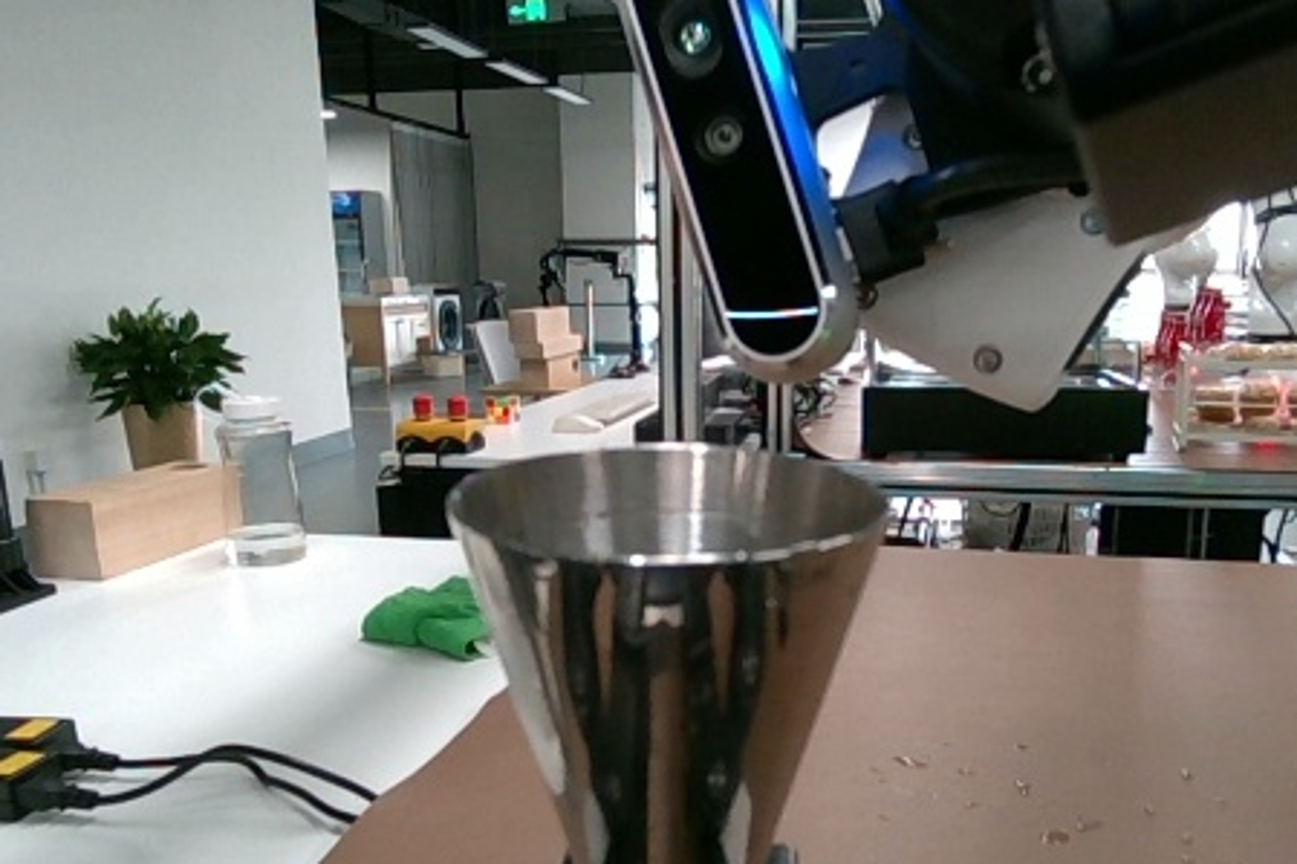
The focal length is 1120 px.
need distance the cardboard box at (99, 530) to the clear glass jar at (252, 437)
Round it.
19 cm

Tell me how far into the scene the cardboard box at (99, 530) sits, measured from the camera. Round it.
125 cm

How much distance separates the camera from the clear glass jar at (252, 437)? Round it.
131 cm

